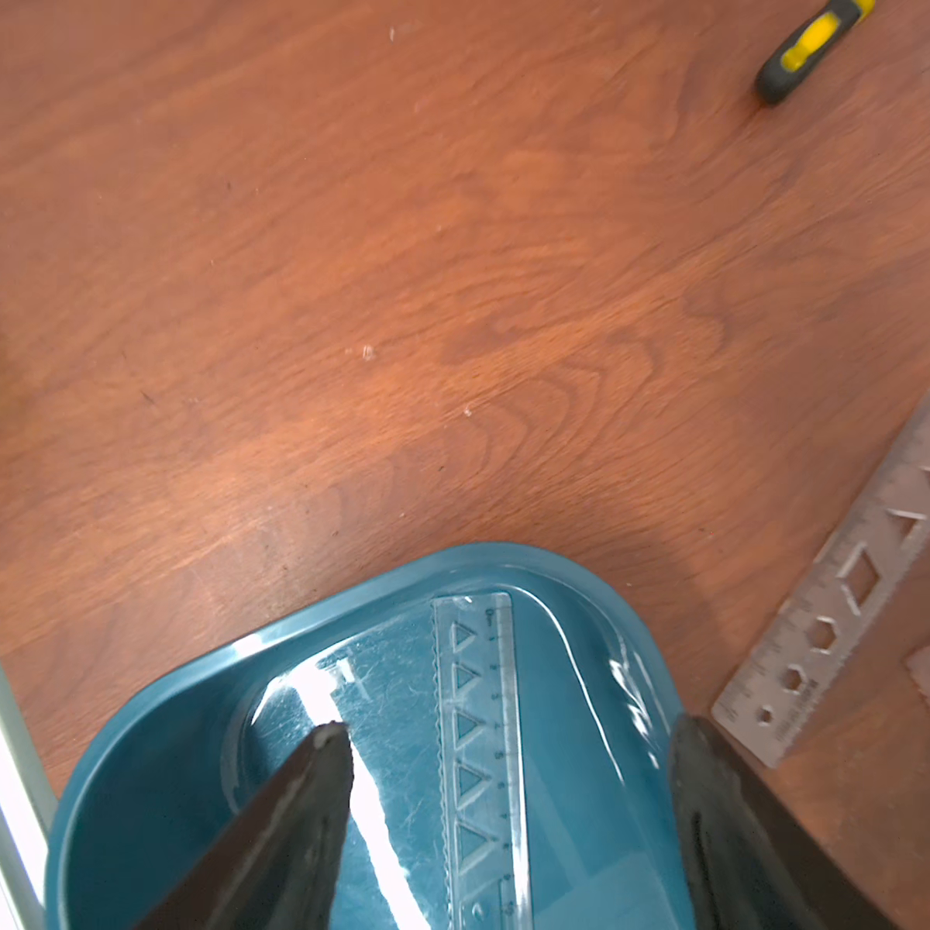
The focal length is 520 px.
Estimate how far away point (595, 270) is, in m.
0.211
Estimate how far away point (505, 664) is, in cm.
19.6
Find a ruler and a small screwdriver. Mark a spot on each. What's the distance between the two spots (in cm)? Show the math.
Ruler: pixel (821, 621), depth ≈ 20.8 cm
Small screwdriver: pixel (816, 36), depth ≈ 21.1 cm
Offset across the image ≈ 22.0 cm
Depth offset = 21.1 - 20.8 = 0.3 cm
Total distance = sqrt(offset across the image^2 + depth offset^2) = sqrt(22.0^2 + 0.3^2) = 22.0 cm
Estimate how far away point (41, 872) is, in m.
0.183
